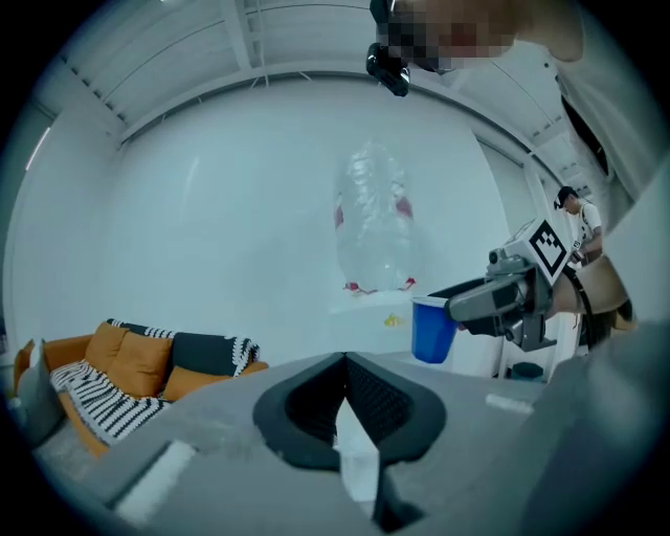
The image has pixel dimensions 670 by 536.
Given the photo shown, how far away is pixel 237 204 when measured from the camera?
75.5 centimetres

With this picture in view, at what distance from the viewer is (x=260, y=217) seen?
2.484 feet

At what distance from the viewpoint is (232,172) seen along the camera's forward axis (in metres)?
0.77

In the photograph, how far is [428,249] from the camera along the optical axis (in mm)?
805

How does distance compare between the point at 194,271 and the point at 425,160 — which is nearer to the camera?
the point at 194,271

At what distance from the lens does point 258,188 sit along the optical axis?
77.0cm

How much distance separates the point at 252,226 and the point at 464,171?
1523 mm

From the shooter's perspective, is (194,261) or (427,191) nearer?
(194,261)

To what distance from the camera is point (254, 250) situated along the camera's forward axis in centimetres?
74.2

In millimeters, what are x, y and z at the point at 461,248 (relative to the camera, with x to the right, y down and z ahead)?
(758, -138, 828)

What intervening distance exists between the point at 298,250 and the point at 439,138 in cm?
140.1

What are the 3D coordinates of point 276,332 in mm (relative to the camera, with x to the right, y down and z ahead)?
(-300, 302, 718)

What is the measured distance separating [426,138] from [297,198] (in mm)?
1092

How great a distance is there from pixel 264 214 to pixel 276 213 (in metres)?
0.07

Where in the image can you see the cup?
(431, 329)

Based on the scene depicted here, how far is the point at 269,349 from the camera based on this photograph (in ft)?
2.32

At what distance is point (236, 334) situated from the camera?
2.288ft
